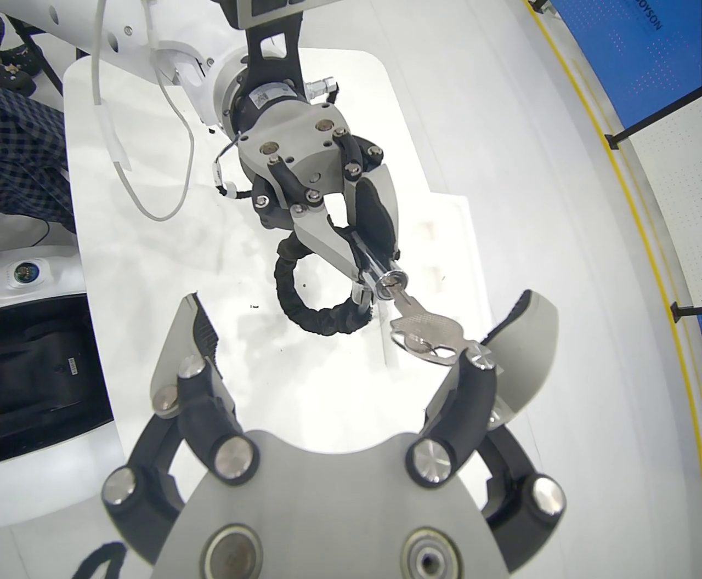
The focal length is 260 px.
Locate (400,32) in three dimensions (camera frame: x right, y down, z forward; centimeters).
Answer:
(36.3, -144.4, 146.6)

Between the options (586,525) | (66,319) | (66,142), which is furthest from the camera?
(586,525)

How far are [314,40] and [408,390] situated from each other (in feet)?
5.408

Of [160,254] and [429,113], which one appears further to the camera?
[429,113]

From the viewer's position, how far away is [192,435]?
2.60 inches

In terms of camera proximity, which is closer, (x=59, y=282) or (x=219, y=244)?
(x=219, y=244)

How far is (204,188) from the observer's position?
1.351 ft

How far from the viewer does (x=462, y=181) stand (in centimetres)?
136.2

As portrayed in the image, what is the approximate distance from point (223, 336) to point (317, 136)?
321 mm

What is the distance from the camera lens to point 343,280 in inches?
17.73

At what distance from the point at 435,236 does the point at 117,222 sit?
1.686ft

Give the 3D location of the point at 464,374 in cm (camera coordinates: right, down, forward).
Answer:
(3.6, 2.8, 7.4)

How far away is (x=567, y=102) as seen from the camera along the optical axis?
6.125 feet

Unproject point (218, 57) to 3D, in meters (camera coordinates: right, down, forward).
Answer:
(-0.091, -0.166, 0.189)

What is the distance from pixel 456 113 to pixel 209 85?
167.6cm

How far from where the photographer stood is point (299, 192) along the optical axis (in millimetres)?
149

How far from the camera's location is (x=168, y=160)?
40.3 centimetres

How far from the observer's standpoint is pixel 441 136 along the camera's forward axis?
1386mm

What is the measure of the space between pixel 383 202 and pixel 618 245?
255.1 cm

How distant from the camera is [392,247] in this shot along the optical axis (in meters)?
0.140

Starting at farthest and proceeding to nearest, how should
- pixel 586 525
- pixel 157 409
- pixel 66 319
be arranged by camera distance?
pixel 586 525, pixel 66 319, pixel 157 409

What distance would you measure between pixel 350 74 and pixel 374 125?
5.06 inches

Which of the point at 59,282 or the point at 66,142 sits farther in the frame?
the point at 59,282
